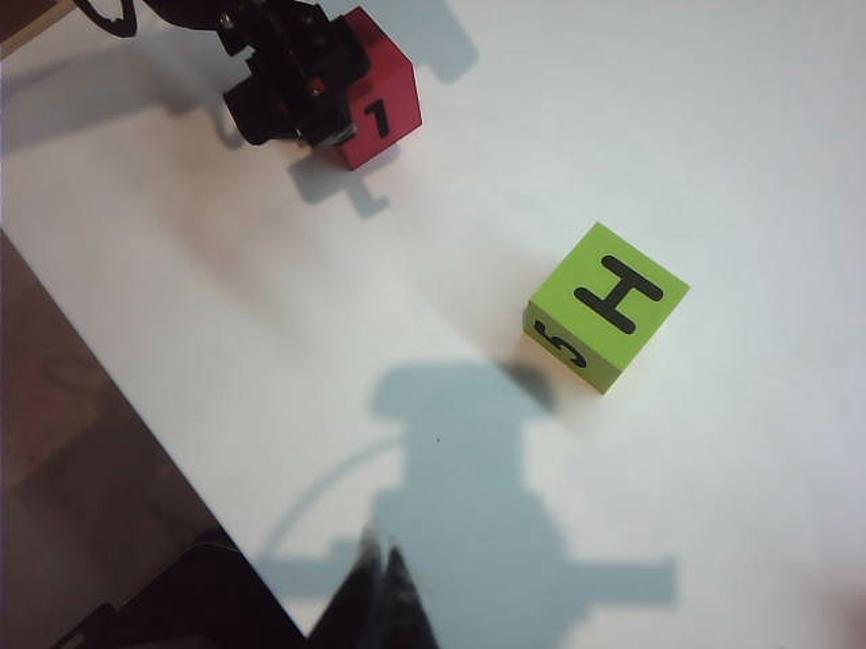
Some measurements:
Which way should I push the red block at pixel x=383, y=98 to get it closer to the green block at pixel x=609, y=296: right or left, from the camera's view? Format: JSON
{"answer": "right"}
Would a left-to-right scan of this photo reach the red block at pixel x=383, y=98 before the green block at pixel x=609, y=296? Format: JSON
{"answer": "yes"}
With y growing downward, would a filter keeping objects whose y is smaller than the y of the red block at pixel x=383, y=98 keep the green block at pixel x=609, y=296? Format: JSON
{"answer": "no"}
